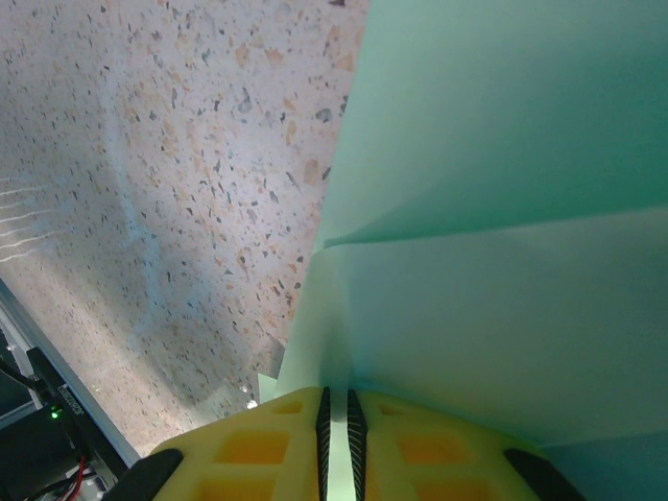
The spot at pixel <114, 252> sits 16 centimeters from the camera.
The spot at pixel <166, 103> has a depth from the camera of 10 centimeters.
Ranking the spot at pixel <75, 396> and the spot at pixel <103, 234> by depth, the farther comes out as the spot at pixel <75, 396>.
